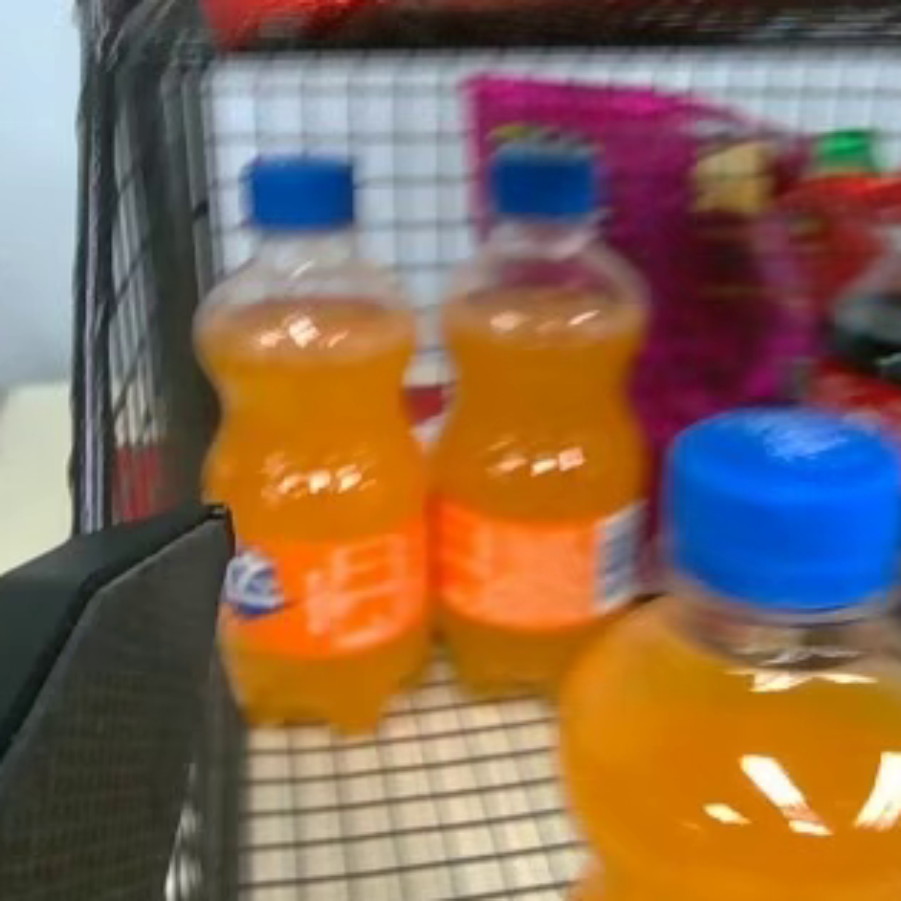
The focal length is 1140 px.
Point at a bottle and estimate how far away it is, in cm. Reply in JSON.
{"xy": [305, 334], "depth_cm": 29.9}
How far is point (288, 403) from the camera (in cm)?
30.2
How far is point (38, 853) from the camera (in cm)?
6.4
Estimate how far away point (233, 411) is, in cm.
30.5
